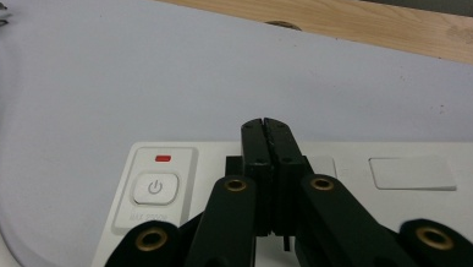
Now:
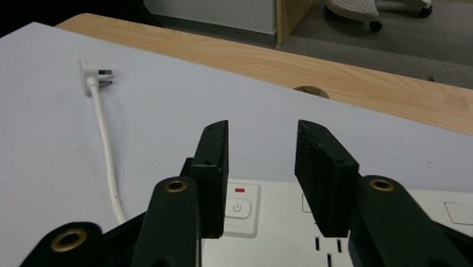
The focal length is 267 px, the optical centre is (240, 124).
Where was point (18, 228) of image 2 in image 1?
out of view
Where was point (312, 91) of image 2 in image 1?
[282, 24]
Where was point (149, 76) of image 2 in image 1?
[62, 13]
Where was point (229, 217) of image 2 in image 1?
[142, 204]
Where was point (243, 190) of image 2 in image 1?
[169, 158]
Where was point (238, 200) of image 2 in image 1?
[159, 174]
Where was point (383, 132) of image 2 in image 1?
[377, 70]
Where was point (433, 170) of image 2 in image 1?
[447, 116]
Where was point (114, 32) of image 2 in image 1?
out of view
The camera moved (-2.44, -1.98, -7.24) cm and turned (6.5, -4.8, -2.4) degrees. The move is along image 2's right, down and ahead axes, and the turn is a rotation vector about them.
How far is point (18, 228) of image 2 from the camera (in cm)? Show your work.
In image 1: out of view, so can't triangulate
Depth: about 21.3 cm
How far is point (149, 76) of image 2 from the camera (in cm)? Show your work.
In image 1: (62, 13)
Lens distortion: small
Corrected for the turn = (62, 13) rotated by (-6.5, 4.8, 2.4) degrees = (102, 45)
Shift in x = 102 - 149 = -47 px
Pixels from centre = 102 - 240 = -138 px
Depth = (focal length * move right - pixels from centre * move ahead) / shift = (267 * (-2.44) - (-138) * (-7.24)) / (-47) = (-651.48 - 999.12) / (-47) = -1650.6 / (-47) = 35.1 cm
